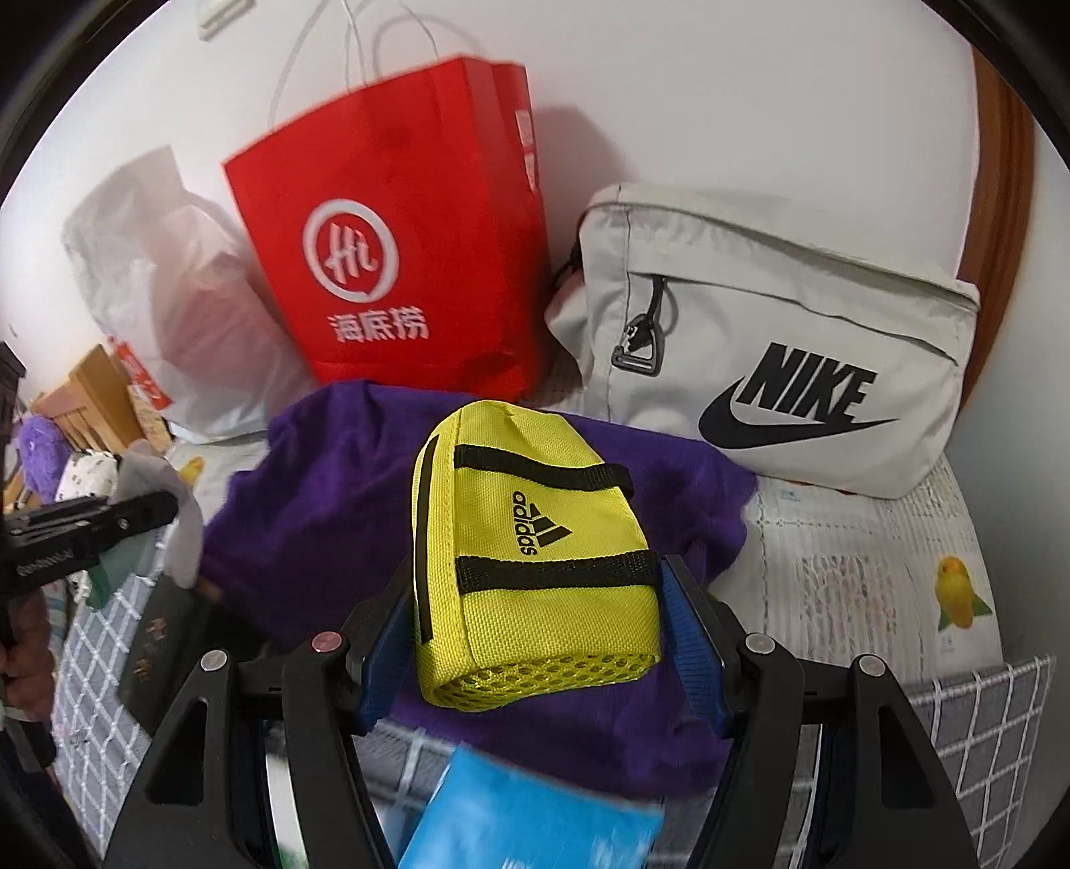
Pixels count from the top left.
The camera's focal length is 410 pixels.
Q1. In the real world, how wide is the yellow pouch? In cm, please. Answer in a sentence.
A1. The yellow pouch is approximately 6.5 centimeters in width.

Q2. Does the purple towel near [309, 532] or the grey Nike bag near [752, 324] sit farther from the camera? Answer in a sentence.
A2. Comparing how far the purple towel near [309, 532] and the grey Nike bag near [752, 324] are from the camera, the farther is the purple towel.

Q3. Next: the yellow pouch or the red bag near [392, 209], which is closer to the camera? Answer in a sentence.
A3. When the yellow pouch and the red bag near [392, 209] are compared by distance to the camera, the closer is the yellow pouch.

